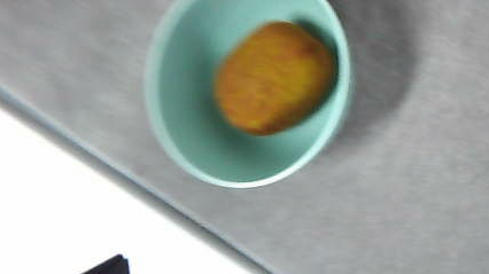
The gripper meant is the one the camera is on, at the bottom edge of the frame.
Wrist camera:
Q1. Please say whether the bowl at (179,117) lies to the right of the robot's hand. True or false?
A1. False.

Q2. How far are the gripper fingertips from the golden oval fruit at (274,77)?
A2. 173 mm.

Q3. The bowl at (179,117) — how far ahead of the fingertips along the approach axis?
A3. 186 mm.

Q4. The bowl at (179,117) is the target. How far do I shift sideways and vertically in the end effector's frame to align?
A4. 83 mm left; 23 mm down.

